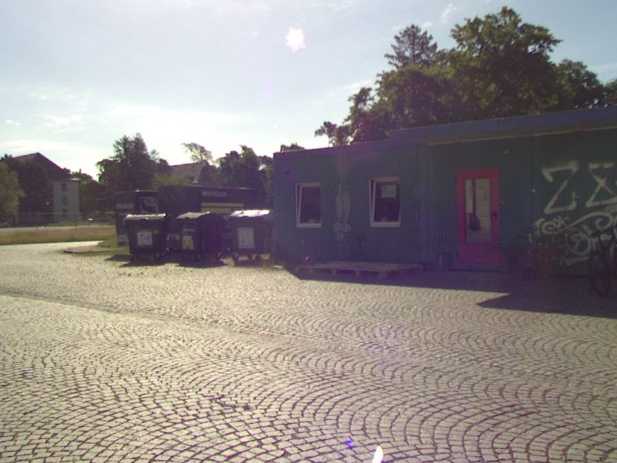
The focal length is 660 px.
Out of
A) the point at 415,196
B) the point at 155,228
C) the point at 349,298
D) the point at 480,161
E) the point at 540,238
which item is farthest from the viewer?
the point at 155,228

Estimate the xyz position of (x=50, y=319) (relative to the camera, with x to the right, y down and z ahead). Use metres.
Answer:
(-3.89, 1.30, 9.96)

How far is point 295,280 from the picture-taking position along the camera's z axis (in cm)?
1446

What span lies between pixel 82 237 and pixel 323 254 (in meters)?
37.2

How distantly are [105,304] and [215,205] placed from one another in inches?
473

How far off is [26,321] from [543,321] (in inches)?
277

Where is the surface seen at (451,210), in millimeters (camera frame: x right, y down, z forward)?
(3177, -444, 14821)

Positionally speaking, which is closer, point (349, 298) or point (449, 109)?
point (349, 298)

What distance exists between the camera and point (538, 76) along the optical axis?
37.2m

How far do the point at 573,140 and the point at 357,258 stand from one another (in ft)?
19.0

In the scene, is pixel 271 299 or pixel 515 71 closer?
pixel 271 299

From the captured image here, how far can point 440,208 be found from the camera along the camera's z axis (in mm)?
14990

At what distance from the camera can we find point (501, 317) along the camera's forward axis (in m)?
8.96

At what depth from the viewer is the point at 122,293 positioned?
1327 cm

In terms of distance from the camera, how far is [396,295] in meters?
11.2

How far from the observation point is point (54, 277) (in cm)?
1718

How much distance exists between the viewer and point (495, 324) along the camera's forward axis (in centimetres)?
846

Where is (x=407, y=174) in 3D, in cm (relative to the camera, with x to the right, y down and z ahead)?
(231, -130, 1548)

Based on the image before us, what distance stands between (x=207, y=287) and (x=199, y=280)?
4.24ft

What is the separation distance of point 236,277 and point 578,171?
7749mm

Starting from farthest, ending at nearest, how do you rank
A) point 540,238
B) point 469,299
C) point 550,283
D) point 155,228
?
point 155,228 > point 540,238 > point 550,283 > point 469,299

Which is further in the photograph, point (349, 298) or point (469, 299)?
point (349, 298)

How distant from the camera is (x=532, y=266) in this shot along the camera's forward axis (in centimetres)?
1343
